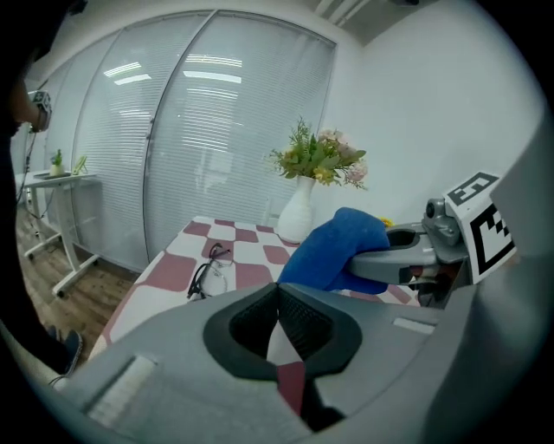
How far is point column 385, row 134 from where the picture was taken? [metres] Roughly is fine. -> 0.54 metres
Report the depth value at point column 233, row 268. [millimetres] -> 219 millimetres
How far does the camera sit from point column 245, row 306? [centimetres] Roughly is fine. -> 7 centimetres
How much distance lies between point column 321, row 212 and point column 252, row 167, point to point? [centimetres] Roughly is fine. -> 58 centimetres
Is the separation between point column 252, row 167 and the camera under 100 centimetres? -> Yes
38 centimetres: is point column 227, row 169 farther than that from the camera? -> Yes
